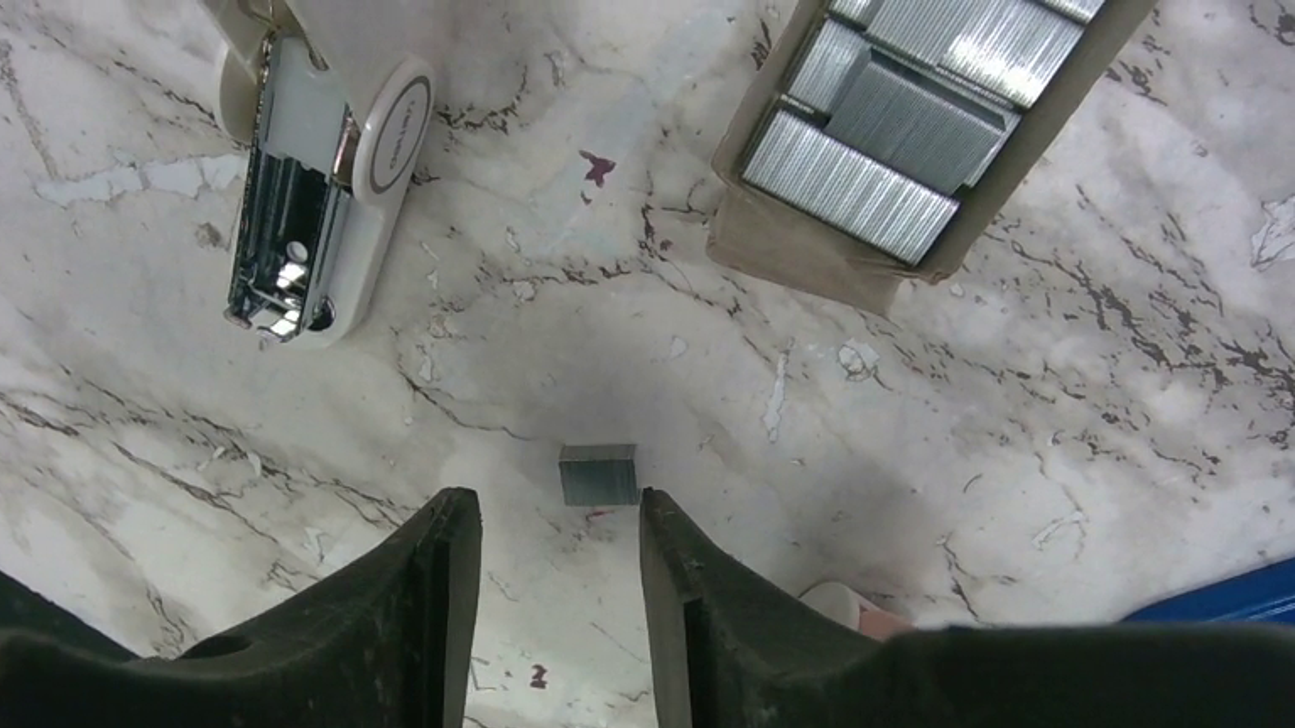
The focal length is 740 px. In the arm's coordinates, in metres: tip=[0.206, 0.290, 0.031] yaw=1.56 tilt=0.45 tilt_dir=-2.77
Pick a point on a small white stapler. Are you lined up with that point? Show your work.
Small white stapler: at (303, 227)
Going straight down, the gripper lands at: (573, 461)
Offset right in the image ≈ -0.045 m
Offset up in the image ≈ 0.056 m
Image right, in the arm's axes = (cos(yaw), sin(yaw)) = (cos(1.56), sin(1.56)) = (0.011, 1.000)
Image up, in the arm's axes = (-sin(yaw), cos(yaw)) = (-1.000, 0.011)
Move = offset right * image right + offset up * image up = -0.045 * (0.011, 1.000) + 0.056 * (-1.000, 0.011) = (-0.056, -0.044) m
Target = tip + move = (0.206, 0.290) + (-0.056, -0.044) = (0.150, 0.246) m
Length of the move = sqrt((-0.056)^2 + (-0.044)^2) = 0.071 m
Lined up (within 0.02 m)? 0.071 >= 0.02, so no
